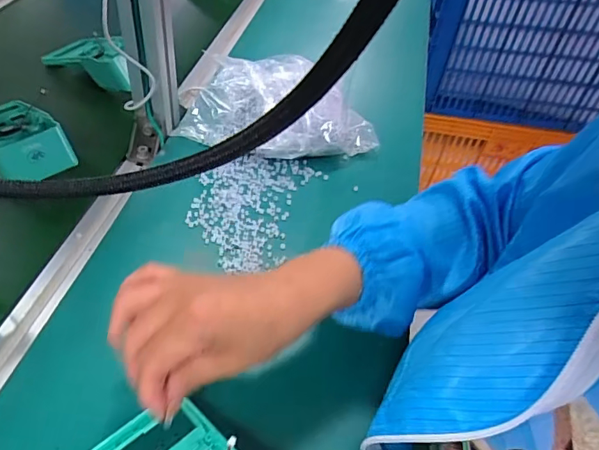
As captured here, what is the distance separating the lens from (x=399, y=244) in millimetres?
346

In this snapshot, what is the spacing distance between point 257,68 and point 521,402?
1.531ft

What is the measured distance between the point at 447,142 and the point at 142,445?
3.976ft

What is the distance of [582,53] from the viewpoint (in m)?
1.157

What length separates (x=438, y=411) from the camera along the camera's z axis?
248mm

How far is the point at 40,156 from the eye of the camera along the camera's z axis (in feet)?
1.571

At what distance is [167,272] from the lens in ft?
1.060

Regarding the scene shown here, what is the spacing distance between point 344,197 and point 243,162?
123 millimetres

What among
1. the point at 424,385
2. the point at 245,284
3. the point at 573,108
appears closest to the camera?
the point at 424,385

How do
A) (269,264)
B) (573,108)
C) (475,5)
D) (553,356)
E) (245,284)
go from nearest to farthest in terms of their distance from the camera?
(553,356)
(245,284)
(269,264)
(475,5)
(573,108)

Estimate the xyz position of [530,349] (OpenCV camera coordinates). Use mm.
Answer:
(107, 58, 240)

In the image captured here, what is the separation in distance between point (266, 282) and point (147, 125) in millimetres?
310

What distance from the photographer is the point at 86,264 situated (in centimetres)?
43.0

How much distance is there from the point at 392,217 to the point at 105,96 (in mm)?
516

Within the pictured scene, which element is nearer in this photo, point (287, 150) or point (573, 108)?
point (287, 150)

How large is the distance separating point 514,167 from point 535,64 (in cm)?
93.4

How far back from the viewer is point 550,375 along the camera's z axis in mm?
232

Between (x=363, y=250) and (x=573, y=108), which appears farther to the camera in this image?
(x=573, y=108)

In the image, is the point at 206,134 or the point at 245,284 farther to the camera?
the point at 206,134

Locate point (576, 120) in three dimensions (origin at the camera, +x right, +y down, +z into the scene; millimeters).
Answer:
(674, -257, 1274)

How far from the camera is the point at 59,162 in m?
0.490

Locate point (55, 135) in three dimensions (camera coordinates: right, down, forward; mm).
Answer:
(-267, -98, 490)

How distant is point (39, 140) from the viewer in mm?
481
